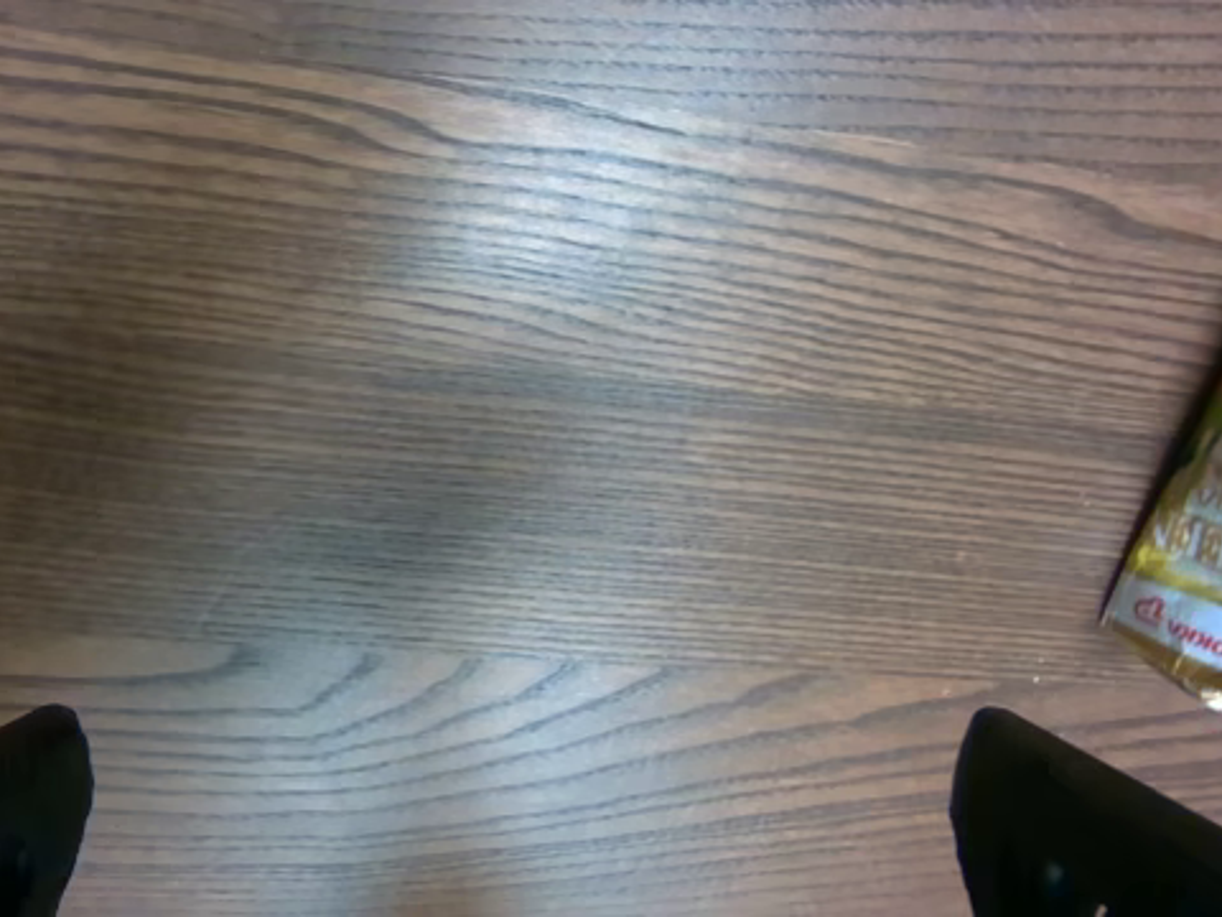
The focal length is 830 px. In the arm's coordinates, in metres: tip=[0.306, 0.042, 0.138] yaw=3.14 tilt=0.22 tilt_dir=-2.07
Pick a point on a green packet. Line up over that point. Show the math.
Green packet: at (1213, 597)
Spot straight below the gripper: (451, 441)
Error right in the image ≈ 0.232 m
Error up in the image ≈ -0.047 m
Image right, in the arm's axes = (cos(yaw), sin(yaw)) = (cos(3.14), sin(3.14)) = (-1.000, 0.002)
Image up, in the arm's axes = (-sin(yaw), cos(yaw)) = (-0.002, -1.000)
Move = error right × image right + error up × image up = 0.232 × (-1.000, 0.002) + (-0.047) × (-0.002, -1.000) = (-0.232, 0.047) m
New position = tip + move = (0.306, 0.042) + (-0.232, 0.047) = (0.074, 0.089) m
Length of the move = √((-0.232)² + 0.047²) = 0.237 m
Lined up already (within 0.02 m)? 0.237 ≥ 0.02, so no
